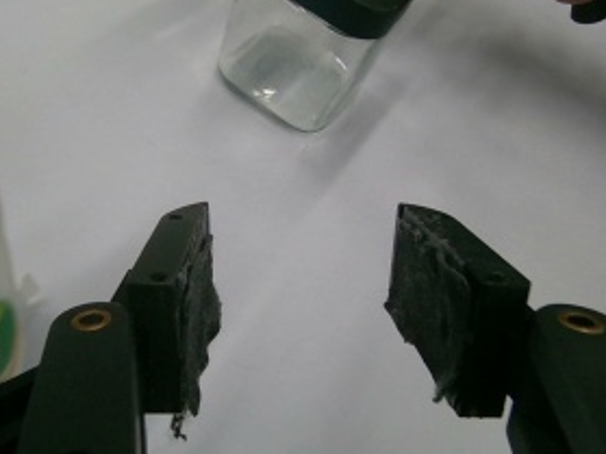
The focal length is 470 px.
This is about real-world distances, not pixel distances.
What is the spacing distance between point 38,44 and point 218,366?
186 millimetres

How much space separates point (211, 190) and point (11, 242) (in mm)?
88

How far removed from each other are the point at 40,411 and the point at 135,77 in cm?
22.0

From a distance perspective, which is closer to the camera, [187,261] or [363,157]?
[187,261]

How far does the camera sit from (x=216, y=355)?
7.22 inches

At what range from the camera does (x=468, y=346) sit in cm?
8.0

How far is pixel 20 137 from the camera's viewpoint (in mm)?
200

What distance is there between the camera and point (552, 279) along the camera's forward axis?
0.889 feet

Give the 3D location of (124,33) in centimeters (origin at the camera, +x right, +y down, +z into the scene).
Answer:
(-9.8, -10.7, 25.3)

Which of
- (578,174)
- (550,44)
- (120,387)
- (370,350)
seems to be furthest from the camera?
(550,44)

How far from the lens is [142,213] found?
20.2 cm

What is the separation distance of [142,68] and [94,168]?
0.231 ft

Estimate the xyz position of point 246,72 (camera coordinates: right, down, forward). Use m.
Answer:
(-0.030, -0.080, 0.244)

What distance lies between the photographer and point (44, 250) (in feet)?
0.588

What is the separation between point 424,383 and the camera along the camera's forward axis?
0.210m

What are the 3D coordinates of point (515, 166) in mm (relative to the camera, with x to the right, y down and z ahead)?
(132, -38, 310)

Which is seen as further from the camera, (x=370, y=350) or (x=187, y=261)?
(x=370, y=350)

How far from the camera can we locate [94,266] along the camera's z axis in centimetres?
18.3

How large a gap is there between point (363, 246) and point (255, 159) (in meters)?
0.070

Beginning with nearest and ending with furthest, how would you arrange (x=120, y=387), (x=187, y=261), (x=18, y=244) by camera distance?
(x=120, y=387) → (x=187, y=261) → (x=18, y=244)

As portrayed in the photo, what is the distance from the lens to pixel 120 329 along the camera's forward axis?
2.65 inches

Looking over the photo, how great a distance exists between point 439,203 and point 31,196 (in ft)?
0.677

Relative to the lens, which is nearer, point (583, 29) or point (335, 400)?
point (335, 400)
